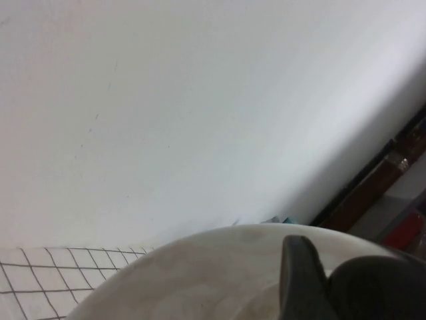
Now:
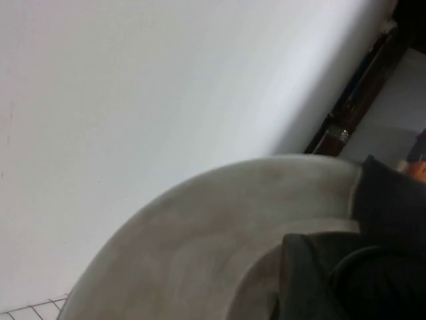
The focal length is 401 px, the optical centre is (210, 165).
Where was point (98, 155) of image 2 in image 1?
[173, 125]
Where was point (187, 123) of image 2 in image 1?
[254, 114]
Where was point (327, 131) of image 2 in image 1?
[386, 157]
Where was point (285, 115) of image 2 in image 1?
[347, 129]
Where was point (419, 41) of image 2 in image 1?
out of view
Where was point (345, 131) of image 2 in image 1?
[405, 159]
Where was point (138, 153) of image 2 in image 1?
[206, 133]
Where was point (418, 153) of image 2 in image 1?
out of view
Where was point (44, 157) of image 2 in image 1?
[132, 116]
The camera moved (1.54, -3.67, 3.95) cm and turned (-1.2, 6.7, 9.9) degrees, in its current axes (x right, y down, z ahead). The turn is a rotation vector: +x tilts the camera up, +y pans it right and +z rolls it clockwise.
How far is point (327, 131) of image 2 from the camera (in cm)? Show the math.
Match in image 1: (386, 157)
Lens distortion: small
Without the rotation = (386, 157) rotated by (1.2, -6.7, -9.9) degrees = (329, 124)
Shift in y = 124 − 131 = -7 px, too small to triangulate
Depth ≈ 187.1 cm
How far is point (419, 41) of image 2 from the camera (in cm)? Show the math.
Match in image 1: out of view, so can't triangulate
Depth ≈ 211.8 cm
